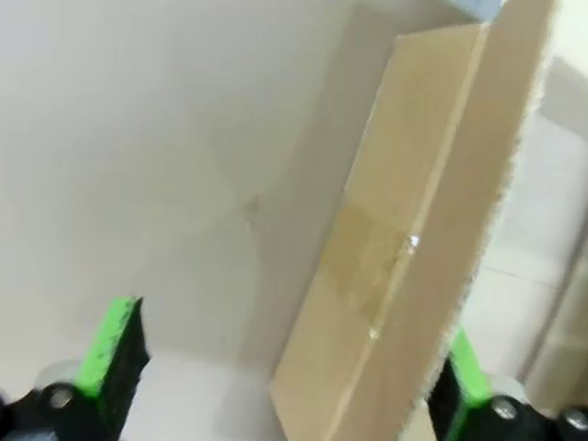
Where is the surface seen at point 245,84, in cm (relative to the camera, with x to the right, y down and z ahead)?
(-2.8, -8.0, 29.4)

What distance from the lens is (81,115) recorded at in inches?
10.77

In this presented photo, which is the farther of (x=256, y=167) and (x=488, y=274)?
(x=488, y=274)

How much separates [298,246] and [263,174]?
0.173 feet

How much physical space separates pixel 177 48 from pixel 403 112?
0.439 feet

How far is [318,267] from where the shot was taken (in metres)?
0.33

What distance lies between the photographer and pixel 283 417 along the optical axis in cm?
30.5

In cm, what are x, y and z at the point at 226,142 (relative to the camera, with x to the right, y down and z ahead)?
(-4.0, -4.6, 30.0)

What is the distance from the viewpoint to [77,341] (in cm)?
30.6

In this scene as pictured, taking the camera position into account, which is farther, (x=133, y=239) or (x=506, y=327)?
(x=506, y=327)

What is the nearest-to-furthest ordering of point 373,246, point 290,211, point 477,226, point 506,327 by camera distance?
point 477,226 → point 373,246 → point 290,211 → point 506,327

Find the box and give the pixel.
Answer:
(409,240)

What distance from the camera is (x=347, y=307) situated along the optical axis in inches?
10.81

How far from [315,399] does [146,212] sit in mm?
146

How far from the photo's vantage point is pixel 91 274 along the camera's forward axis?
0.30 m

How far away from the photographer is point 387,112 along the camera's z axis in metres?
0.29

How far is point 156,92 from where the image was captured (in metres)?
0.28

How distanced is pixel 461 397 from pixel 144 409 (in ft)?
0.92
